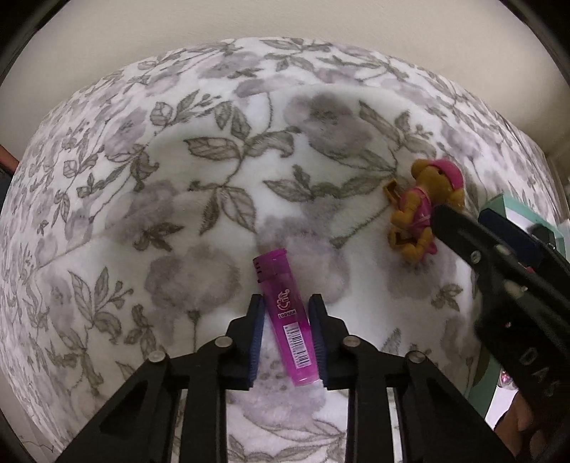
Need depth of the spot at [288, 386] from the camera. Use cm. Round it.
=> Roughly 11 cm
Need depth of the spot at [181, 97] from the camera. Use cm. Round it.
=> Roughly 17 cm
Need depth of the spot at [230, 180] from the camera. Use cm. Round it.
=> Roughly 14 cm
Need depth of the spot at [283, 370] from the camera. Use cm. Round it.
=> Roughly 12 cm
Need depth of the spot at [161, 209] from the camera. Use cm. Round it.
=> Roughly 14 cm
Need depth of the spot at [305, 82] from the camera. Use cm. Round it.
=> Roughly 17 cm
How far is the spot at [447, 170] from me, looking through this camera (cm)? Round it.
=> Roughly 11 cm
